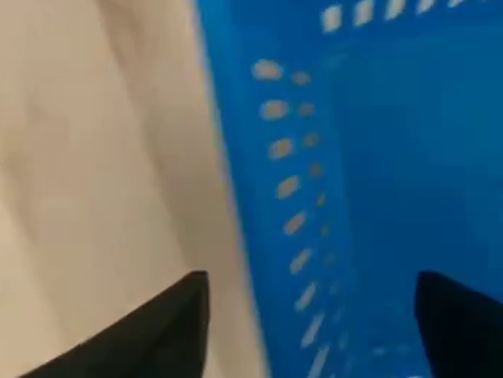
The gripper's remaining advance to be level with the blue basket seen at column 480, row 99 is 2.4 centimeters.
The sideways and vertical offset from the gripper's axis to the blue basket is 4.1 centimeters right and 3.9 centimeters up.
